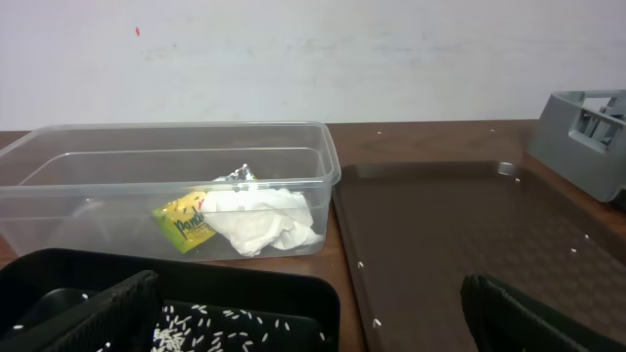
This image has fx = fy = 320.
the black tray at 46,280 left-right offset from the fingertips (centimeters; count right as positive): -23.4
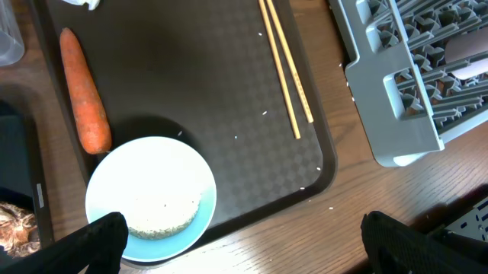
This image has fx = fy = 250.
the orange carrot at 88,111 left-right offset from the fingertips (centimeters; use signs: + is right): -15.7
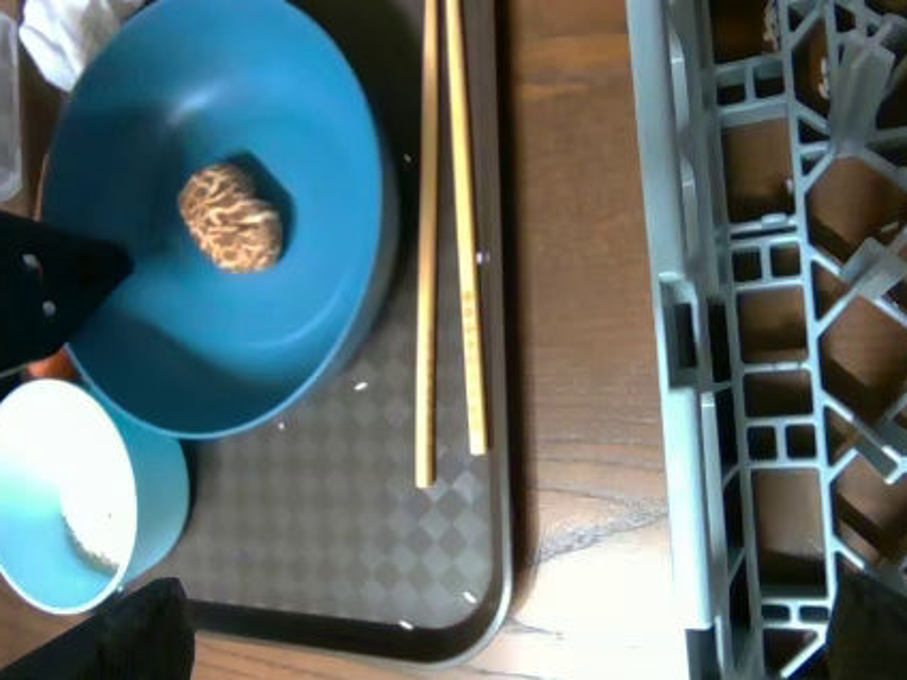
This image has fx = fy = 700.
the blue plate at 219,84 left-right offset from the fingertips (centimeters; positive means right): -15.0
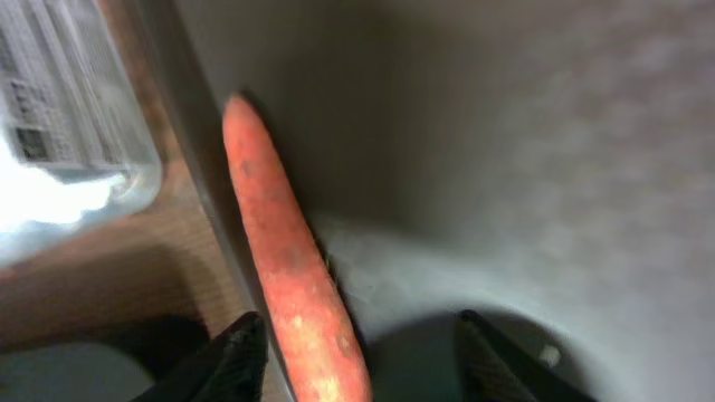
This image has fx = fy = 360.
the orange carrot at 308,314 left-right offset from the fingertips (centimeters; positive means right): -1.8
